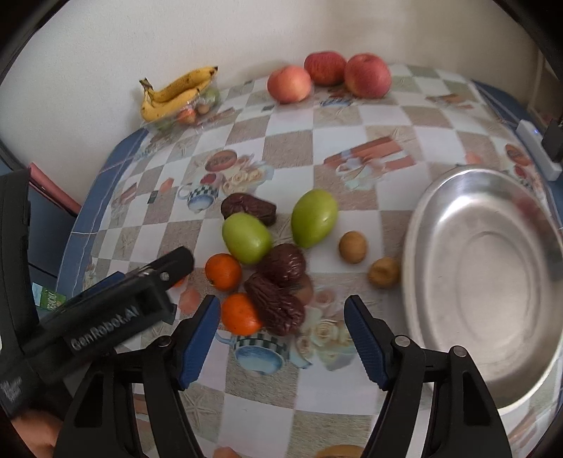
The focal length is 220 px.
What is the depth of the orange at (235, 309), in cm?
17.2
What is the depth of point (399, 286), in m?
0.156
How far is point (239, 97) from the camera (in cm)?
37.0
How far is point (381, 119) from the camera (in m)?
0.225
